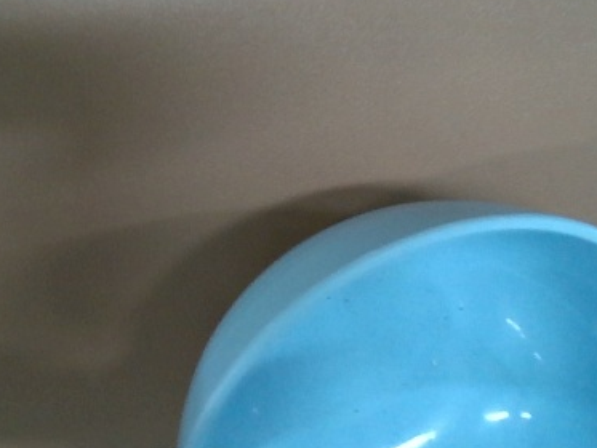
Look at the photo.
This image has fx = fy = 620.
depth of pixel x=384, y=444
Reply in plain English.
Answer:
Pixel x=384, y=444 has a depth from the camera of 19.8 centimetres.
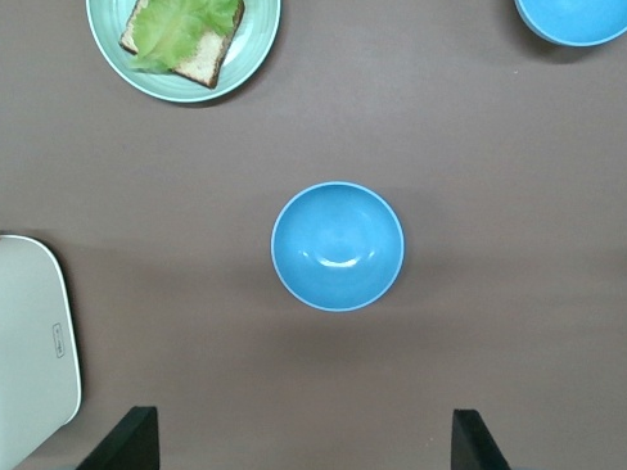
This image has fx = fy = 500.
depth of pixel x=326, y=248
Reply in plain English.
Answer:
Pixel x=326, y=248 has a depth from the camera of 54.7 centimetres.
